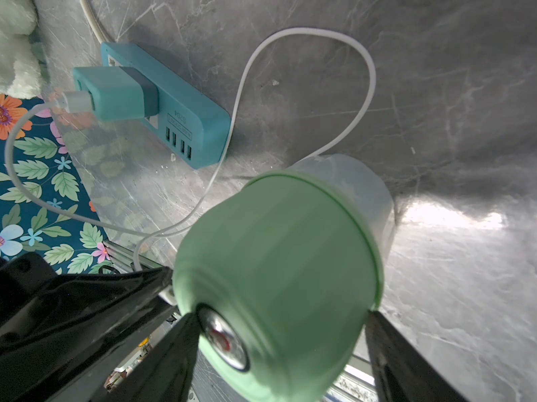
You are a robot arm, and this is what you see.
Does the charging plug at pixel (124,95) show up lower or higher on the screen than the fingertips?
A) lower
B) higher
B

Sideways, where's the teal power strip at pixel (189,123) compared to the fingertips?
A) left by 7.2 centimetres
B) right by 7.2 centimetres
A

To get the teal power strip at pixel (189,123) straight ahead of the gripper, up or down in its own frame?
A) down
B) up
B

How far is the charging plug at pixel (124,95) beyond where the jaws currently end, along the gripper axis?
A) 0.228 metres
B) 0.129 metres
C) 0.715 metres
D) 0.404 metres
B

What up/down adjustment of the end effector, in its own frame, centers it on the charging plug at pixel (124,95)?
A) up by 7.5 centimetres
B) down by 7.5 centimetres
A

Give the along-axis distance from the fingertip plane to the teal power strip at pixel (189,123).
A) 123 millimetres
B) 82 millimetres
A

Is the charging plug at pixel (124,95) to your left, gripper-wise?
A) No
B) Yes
B

